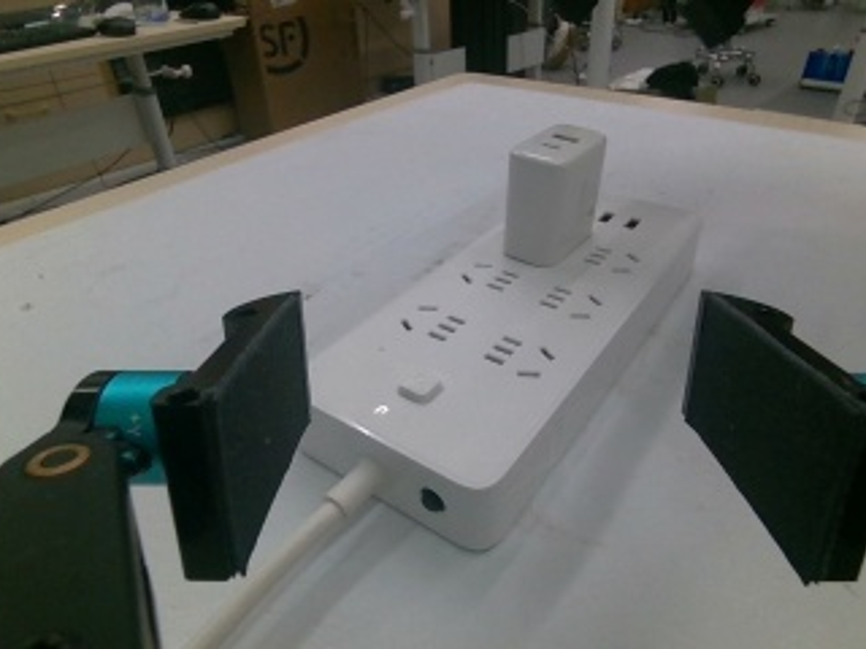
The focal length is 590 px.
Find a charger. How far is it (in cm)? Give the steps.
Position in the image: (556, 190)
Edges: (548, 267), (559, 127)
Size in the image = √((559 - 548)² + (267 - 127)²) = 140 px
True size ≈ 6.2 cm
Depth = focal length × true size / size in the image = 590 × 6.2 / 140 = 26.1 cm
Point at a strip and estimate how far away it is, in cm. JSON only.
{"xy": [510, 366], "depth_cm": 20.8}
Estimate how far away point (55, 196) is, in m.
2.086
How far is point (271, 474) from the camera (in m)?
0.090
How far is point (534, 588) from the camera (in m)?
0.172
